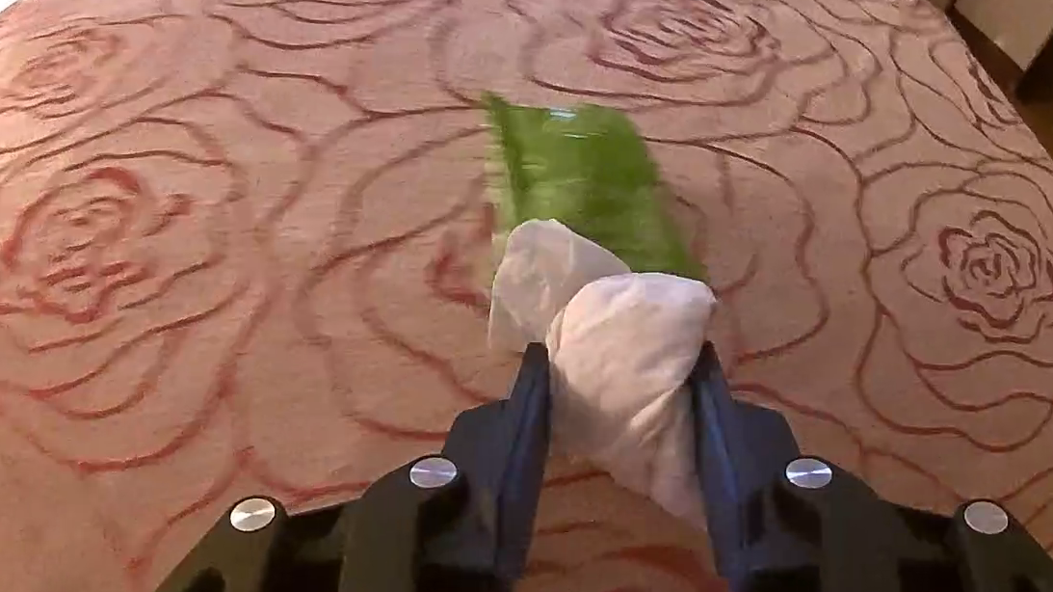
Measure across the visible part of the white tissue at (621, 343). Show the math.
Real size ≈ 3.8 cm
Opposite edges: (575, 454), (651, 274)
Size in pixels = √((651 − 575)² + (454 − 274)²) = 195 px
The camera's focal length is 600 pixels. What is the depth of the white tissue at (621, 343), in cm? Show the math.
Distance = focal length × real size ÷ size in pixels = 600 × 3.8 ÷ 195 = 11.7 cm
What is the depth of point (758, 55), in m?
0.227
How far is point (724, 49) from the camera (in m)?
0.225
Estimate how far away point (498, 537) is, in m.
0.065
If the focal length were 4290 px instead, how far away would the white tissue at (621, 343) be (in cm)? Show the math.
Distance = focal length × real size ÷ size in pixels = 4290 × 3.8 ÷ 195 = 83.6 cm
